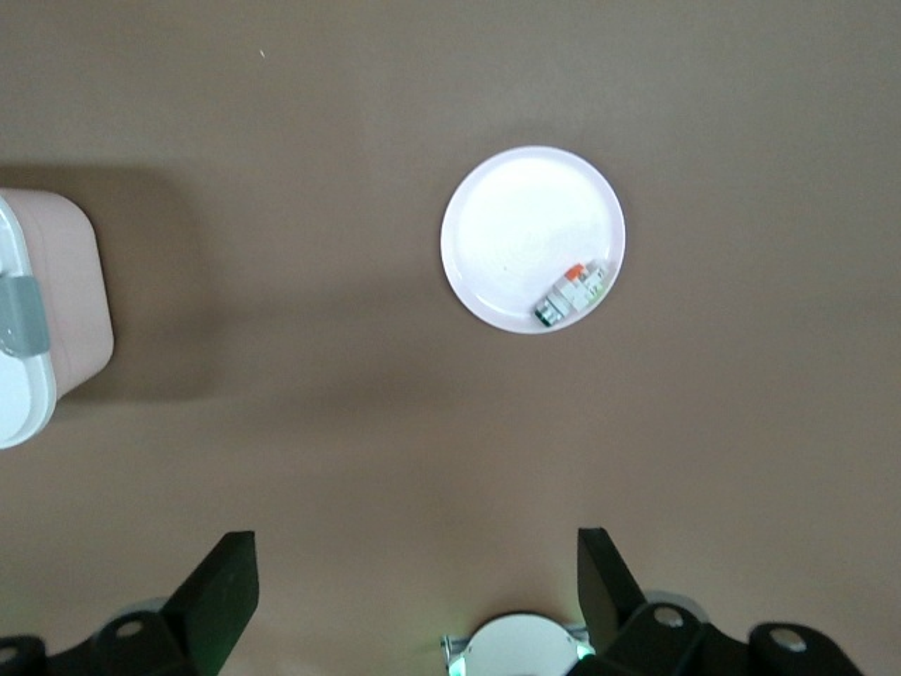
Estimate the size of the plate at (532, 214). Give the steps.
Physical span ≈ 18.9 cm
Edges: (532, 147), (532, 333)
Span in the image = 333 − 147 = 186 px
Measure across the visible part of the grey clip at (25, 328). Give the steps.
Physical span ≈ 6.5 cm
Edges: (25, 276), (25, 357)
Span in the image = 357 − 276 = 81 px
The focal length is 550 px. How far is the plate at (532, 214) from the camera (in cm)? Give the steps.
Depth = focal length × physical span ÷ span in the image = 550 × 18.9 ÷ 186 = 55.9 cm
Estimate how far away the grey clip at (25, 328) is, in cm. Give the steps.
Depth = focal length × physical span ÷ span in the image = 550 × 6.5 ÷ 81 = 44.1 cm
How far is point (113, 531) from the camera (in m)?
0.668
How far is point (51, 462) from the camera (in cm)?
64.3
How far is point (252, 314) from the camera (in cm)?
59.3
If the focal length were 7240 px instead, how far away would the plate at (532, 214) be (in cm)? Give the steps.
Depth = focal length × physical span ÷ span in the image = 7240 × 18.9 ÷ 186 = 735.7 cm
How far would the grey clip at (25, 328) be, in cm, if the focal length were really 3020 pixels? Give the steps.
Depth = focal length × physical span ÷ span in the image = 3020 × 6.5 ÷ 81 = 242.3 cm
